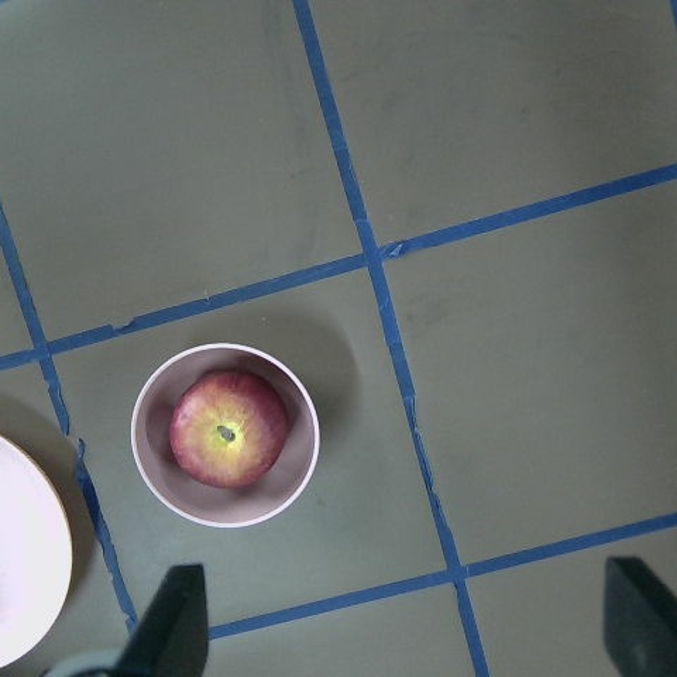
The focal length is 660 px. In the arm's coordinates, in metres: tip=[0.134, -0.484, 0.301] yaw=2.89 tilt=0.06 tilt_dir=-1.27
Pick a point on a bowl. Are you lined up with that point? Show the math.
Bowl: pixel (244, 507)
Spot straight below the gripper: (387, 400)
Error right in the picture ≈ -0.097 m
Error up in the picture ≈ -0.066 m
Picture right, in the arm's axes = (cos(yaw), sin(yaw)) = (cos(2.89), sin(2.89)) = (-0.969, 0.249)
Picture up, in the arm's axes = (-sin(yaw), cos(yaw)) = (-0.249, -0.969)
Move = error right · picture right + error up · picture up = -0.097 · (-0.969, 0.249) + (-0.066) · (-0.249, -0.969) = (0.110, 0.040) m
Goal = tip + move = (0.134, -0.484) + (0.110, 0.040) = (0.244, -0.444) m
Distance to move = √(0.110² + 0.040²) = 0.117 m
Lined up (within 0.02 m)? 0.117 ≥ 0.02, so no
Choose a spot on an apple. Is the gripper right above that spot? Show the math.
Apple: pixel (229, 429)
Spot straight below the gripper: (387, 400)
Error right in the picture ≈ -0.098 m
Error up in the picture ≈ -0.009 m
Picture right, in the arm's axes = (cos(yaw), sin(yaw)) = (cos(2.89), sin(2.89)) = (-0.969, 0.249)
Picture up, in the arm's axes = (-sin(yaw), cos(yaw)) = (-0.249, -0.969)
Move = error right · picture right + error up · picture up = -0.098 · (-0.969, 0.249) + (-0.009) · (-0.249, -0.969) = (0.097, -0.016) m
Goal = tip + move = (0.134, -0.484) + (0.097, -0.016) = (0.231, -0.500) m
Distance to move = √(0.097² + (-0.016)²) = 0.098 m
Lined up (within 0.02 m)? 0.098 ≥ 0.02, so no
